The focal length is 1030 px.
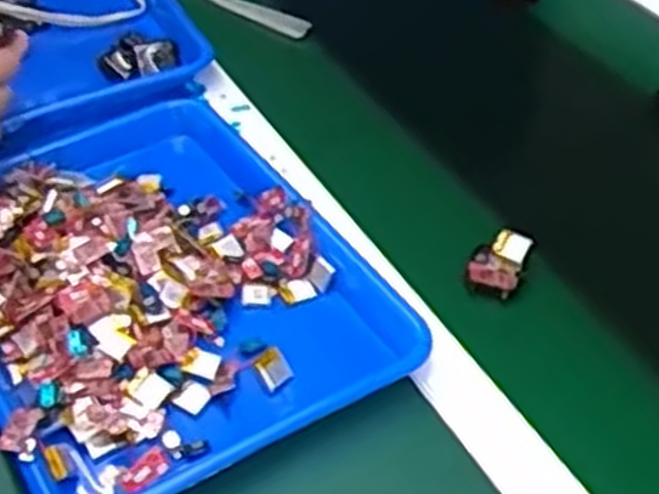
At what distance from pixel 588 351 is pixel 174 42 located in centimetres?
42.3

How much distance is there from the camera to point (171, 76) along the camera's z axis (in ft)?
2.81

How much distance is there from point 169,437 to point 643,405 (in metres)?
0.42

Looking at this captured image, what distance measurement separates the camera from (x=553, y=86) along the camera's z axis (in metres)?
0.90

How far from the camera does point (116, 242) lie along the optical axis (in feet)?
2.23

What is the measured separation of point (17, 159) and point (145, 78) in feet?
0.48

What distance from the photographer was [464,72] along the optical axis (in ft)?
2.97

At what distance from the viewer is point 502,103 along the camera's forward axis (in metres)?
0.89

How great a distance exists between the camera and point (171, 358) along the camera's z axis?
0.63 m

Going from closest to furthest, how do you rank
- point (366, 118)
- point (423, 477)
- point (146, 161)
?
point (423, 477) < point (146, 161) < point (366, 118)

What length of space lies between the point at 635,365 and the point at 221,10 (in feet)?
1.57

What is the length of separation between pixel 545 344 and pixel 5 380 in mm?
416

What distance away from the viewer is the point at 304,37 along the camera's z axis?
36.36 inches

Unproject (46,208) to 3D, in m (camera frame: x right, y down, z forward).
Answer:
(-0.195, -0.027, 0.699)

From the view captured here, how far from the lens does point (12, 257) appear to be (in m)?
0.66

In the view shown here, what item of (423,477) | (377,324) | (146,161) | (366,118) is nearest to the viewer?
(423,477)

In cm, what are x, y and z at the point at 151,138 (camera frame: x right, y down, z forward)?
(-14.0, -8.6, 80.0)

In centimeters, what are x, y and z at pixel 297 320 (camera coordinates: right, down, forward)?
(-2.1, 4.7, 66.8)

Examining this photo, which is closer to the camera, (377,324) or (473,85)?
(377,324)

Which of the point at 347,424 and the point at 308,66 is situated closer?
the point at 347,424

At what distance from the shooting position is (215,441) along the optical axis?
59.1 cm

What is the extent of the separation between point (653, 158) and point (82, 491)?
53.2 centimetres
